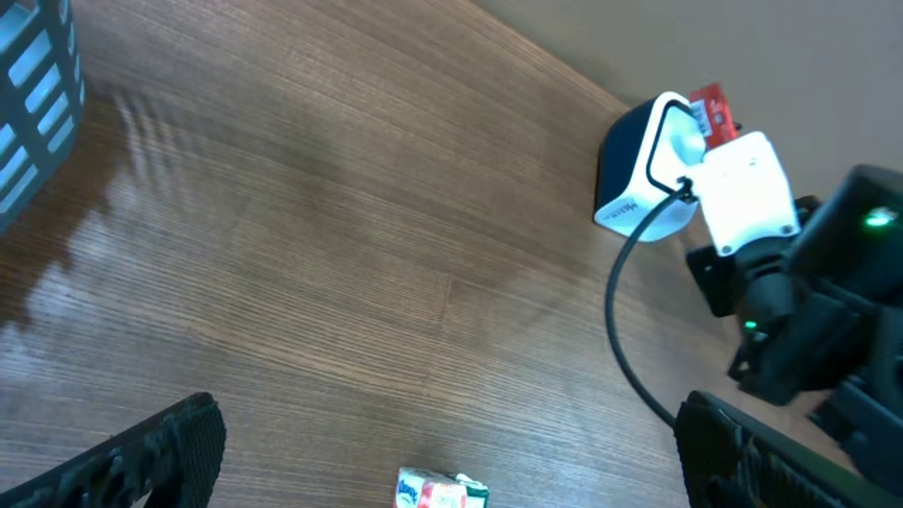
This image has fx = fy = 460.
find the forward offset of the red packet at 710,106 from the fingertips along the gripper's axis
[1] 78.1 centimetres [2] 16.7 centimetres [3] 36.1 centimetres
3
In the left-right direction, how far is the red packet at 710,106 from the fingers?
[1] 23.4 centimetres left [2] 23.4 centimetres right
2
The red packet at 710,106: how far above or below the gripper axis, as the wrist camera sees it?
1.2 centimetres up
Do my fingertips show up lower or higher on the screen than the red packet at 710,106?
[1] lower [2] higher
1
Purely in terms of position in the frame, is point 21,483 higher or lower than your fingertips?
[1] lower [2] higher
1
